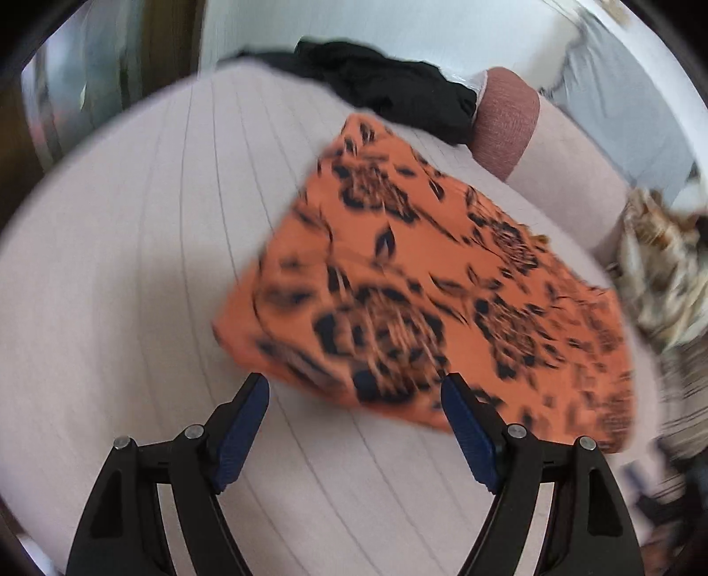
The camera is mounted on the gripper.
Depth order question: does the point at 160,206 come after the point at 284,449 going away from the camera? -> yep
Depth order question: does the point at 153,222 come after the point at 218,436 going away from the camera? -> yep
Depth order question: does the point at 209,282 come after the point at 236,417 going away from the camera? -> yep
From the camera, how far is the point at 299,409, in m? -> 0.146 m
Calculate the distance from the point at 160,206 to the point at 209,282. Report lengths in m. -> 0.098 m
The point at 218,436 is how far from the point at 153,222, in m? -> 0.194 m
